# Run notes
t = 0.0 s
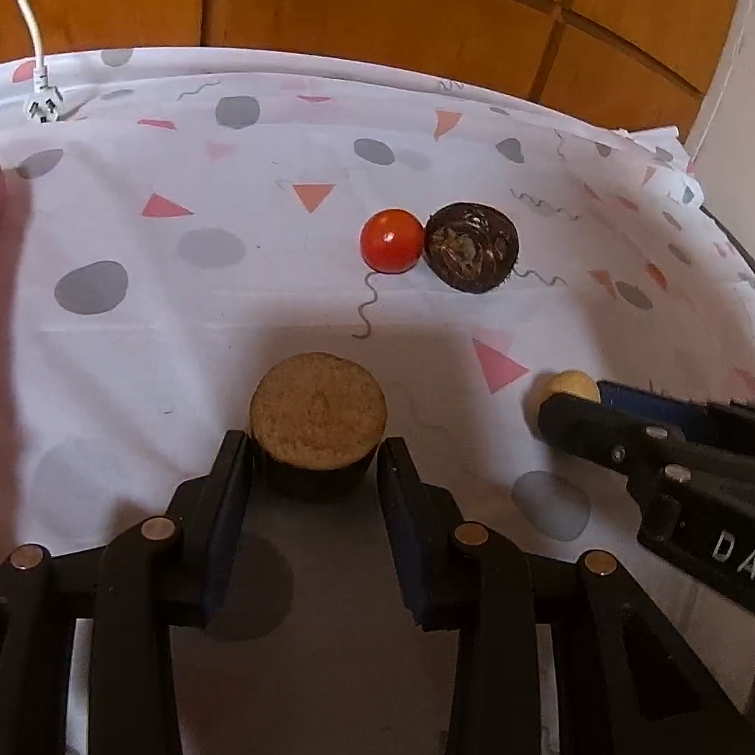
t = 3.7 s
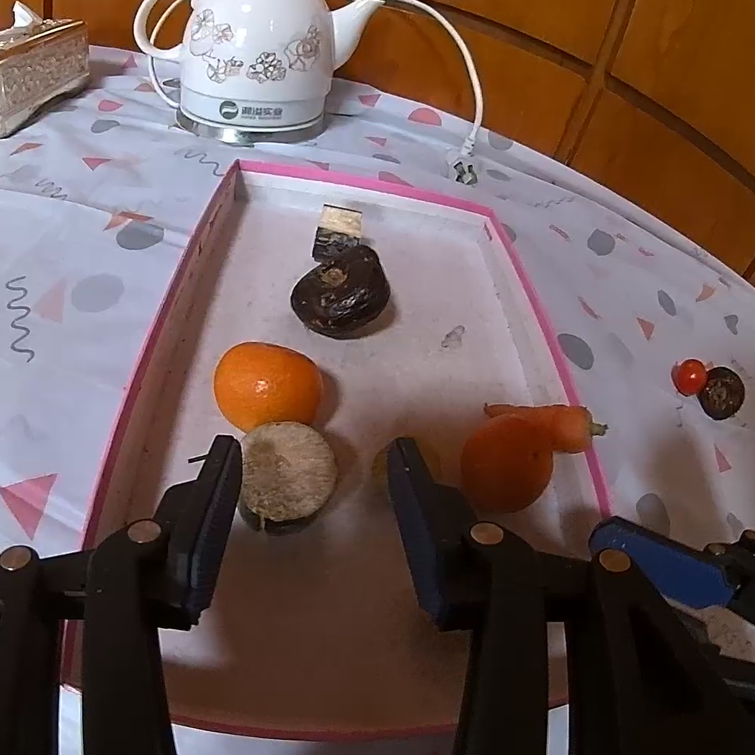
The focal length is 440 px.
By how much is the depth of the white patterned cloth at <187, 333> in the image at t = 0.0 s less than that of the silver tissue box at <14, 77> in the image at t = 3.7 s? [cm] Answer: 17.0
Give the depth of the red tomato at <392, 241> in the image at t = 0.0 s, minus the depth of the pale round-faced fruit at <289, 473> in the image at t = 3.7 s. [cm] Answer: 5.1
